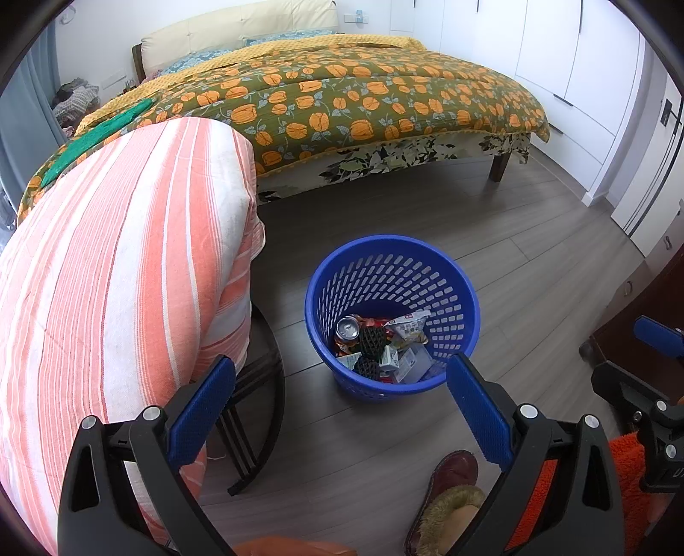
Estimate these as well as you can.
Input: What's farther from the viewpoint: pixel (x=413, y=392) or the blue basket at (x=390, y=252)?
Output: The blue basket at (x=390, y=252)
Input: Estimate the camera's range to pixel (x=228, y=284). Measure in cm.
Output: 21.7 cm
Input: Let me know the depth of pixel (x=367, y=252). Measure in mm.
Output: 443 mm
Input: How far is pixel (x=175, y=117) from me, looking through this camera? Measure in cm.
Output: 36.5 cm
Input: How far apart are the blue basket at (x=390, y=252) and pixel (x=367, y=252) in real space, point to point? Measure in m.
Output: 0.041 m
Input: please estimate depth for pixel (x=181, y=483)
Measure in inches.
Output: 1.7 in
